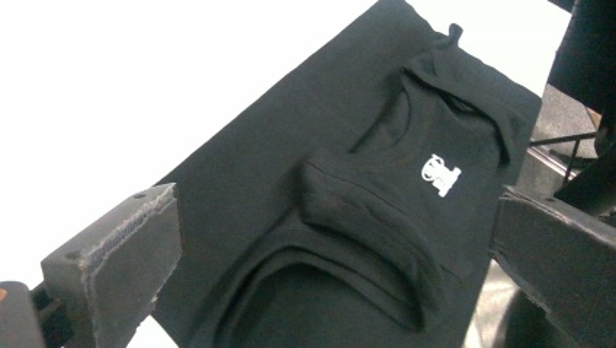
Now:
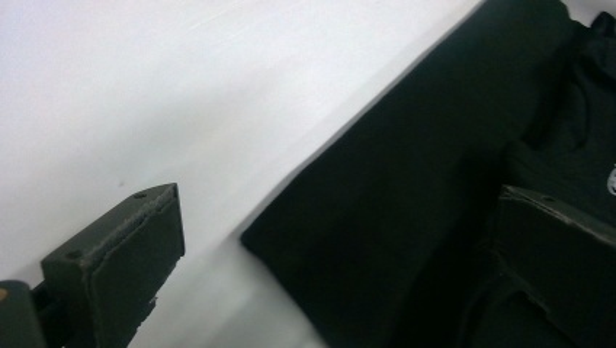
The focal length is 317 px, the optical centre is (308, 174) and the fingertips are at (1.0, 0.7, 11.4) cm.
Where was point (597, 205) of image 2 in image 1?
[406, 190]
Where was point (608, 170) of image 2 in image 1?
[423, 160]
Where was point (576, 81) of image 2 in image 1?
[404, 90]
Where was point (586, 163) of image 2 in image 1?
[396, 157]
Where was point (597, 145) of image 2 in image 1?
[414, 141]
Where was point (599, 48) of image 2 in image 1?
[422, 59]
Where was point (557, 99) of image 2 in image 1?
[390, 106]
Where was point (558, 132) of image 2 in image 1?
[376, 135]
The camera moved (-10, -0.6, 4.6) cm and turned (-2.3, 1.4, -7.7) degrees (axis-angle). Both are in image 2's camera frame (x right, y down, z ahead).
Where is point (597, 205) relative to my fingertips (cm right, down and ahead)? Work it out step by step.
Match in image 1: (406, 190)
Lens distortion: small
Corrected for the turn = (406, 190) rotated by (2.3, -1.4, 7.7) degrees = (395, 190)
Disparity in x = 395 - 597 = -202 px
Pixels from centre = 395 - 308 = 87 px
Depth = (focal length * move right - pixels from centre * move ahead) / disparity = (317 * (-10) - 87 * 4.6) / (-202) = (-3170 - 400.2) / (-202) = -3570.2 / (-202) = 17.7 cm
Right of the camera ≈ 16.4 cm
Down from the camera ≈ 1.8 cm
Offset = (right, down, depth) - fingertips = (16.4, 1.8, 17.7) - (1.0, 0.7, 11.4) = (15.4, 1.1, 6.3) cm
Would the fingertips close on that exact spot? no
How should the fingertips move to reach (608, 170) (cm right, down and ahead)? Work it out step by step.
Match in image 1: (423, 160)
Lens distortion: small
Corrected for the turn = (423, 160) rotated by (2.3, -1.4, 7.7) degrees = (416, 162)
Disparity in x = 416 - 608 = -192 px
Pixels from centre = 416 - 308 = 108 px
Depth = (focal length * move right - pixels from centre * move ahead) / disparity = (317 * (-10) - 108 * 4.6) / (-192) = (-3170 - 496.8) / (-192) = -3666.8 / (-192) = 19.1 cm
Right of the camera ≈ 18.3 cm
Down from the camera ≈ -0.2 cm
Offset = (right, down, depth) - fingertips = (18.3, -0.2, 19.1) - (1.0, 0.7, 11.4) = (17.3, -0.9, 7.7) cm
Would the fingertips close on that exact spot? no
